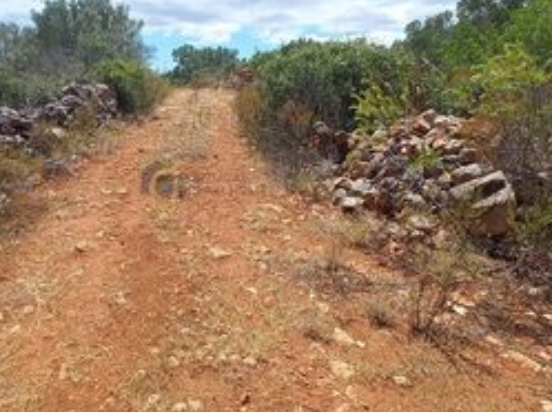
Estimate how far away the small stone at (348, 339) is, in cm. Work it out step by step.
Opposite edges: (333, 329), (364, 347)
Physical size ≈ 20.5 cm
Size in the image = √((364 - 333)² + (347 - 329)²) = 36 px
Focal length ≈ 680 px
Distance = focal length × physical size / size in the image = 680 × 20.5 / 36 = 387.2 cm
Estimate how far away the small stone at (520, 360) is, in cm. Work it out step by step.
Opposite edges: (505, 351), (542, 370)
Physical size ≈ 24.2 cm
Size in the image = √((542 - 505)² + (370 - 351)²) = 42 px
Distance = focal length × physical size / size in the image = 680 × 24.2 / 42 = 391.8 cm
